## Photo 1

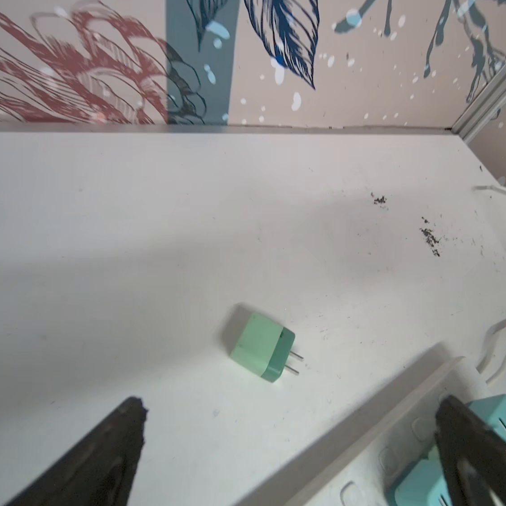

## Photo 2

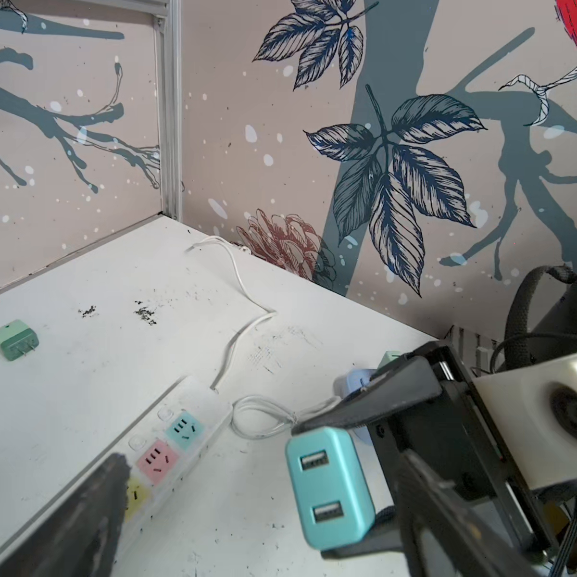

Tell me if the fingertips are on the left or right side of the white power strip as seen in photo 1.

left

